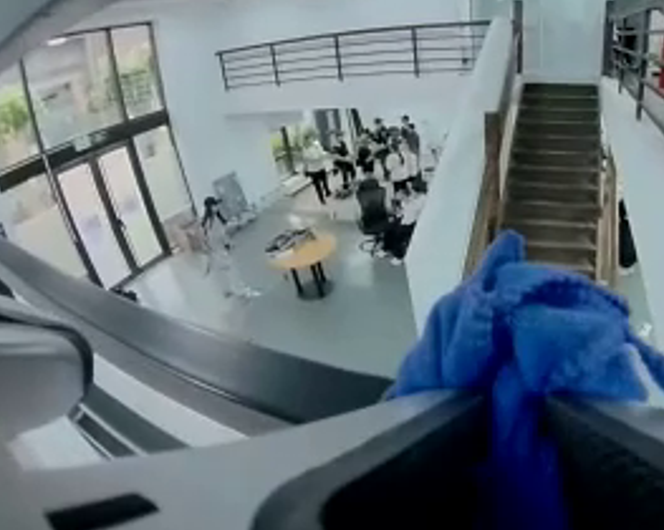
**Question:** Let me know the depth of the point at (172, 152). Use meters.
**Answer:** 8.25 metres

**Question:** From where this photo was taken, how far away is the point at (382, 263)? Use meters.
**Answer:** 6.61 metres

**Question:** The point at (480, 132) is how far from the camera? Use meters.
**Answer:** 3.63 metres

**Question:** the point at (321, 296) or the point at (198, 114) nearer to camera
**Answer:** the point at (321, 296)

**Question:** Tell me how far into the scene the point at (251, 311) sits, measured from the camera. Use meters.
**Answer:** 6.36 metres

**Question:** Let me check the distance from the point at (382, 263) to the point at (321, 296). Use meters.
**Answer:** 1.18 metres

